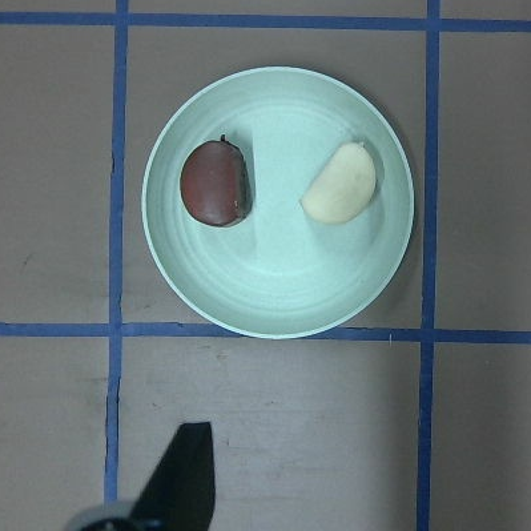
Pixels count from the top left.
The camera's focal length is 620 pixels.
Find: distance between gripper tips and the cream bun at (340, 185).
approx 29.1 centimeters

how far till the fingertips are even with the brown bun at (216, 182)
Approximately 28.2 centimeters.

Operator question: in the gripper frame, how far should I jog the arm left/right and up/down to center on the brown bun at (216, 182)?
Move 10.7 centimeters to the left and 5.0 centimeters up.

